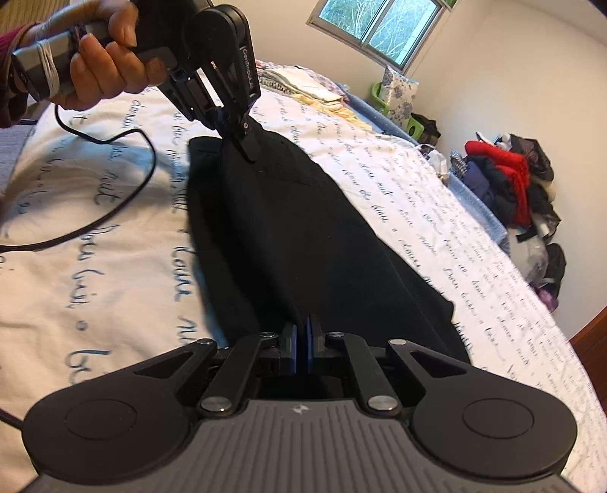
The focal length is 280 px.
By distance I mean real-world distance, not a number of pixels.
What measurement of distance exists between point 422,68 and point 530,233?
188.3cm

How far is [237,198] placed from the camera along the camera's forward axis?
209 mm

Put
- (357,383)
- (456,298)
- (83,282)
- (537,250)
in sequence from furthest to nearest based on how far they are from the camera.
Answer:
1. (537,250)
2. (456,298)
3. (83,282)
4. (357,383)

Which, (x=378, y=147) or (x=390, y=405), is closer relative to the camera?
(x=390, y=405)

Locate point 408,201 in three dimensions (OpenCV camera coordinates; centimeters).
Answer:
(19.5, -10.2, 49.0)

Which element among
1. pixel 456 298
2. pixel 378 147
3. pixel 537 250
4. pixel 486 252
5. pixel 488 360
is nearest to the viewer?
pixel 488 360

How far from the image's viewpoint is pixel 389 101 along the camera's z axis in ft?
6.778

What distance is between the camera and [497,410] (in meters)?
0.047

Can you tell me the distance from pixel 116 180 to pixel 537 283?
2.303 meters

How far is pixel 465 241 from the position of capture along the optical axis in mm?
506

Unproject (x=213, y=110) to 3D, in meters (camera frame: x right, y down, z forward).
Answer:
(-0.079, -0.131, 0.220)

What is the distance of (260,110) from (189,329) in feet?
1.472

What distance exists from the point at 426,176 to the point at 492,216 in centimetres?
42.2

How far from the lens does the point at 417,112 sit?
99.39 inches

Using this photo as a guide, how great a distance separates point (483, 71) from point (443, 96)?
559 mm

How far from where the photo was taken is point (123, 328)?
12.4 cm

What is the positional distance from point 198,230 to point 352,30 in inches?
99.36

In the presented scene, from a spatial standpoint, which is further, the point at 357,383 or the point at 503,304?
the point at 503,304

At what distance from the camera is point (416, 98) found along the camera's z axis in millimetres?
2408

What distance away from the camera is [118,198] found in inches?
7.14

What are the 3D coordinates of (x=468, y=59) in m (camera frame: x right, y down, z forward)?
(1.707, -2.025, 2.014)

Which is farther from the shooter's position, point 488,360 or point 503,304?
point 503,304

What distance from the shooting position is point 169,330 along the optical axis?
13.8cm
